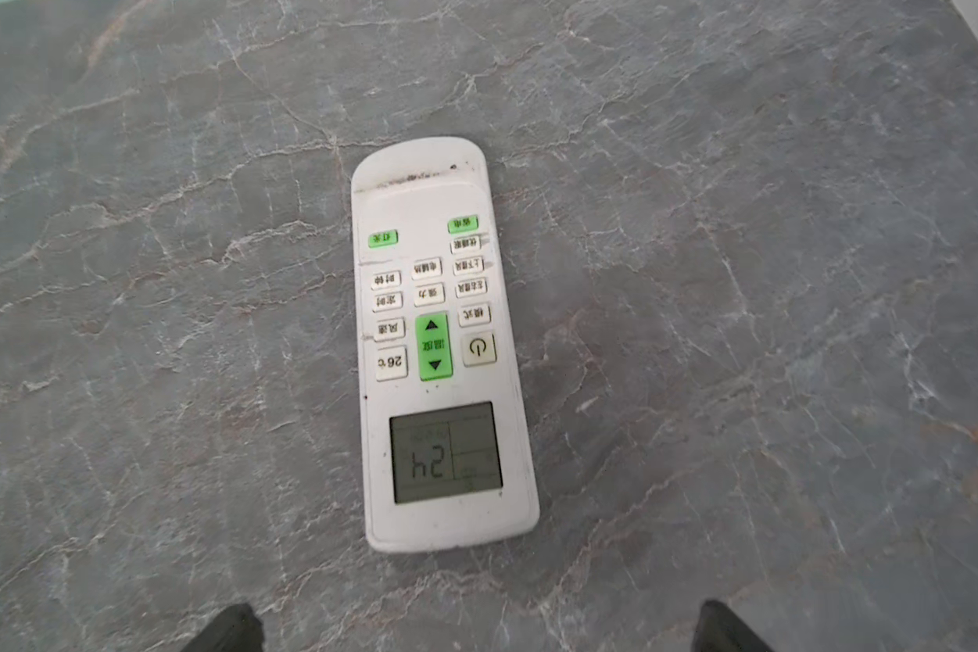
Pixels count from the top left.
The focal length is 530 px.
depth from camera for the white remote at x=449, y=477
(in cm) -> around 16.9 centimeters
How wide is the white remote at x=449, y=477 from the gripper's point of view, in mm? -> around 54 millimeters
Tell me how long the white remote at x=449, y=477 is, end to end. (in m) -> around 0.147 meters
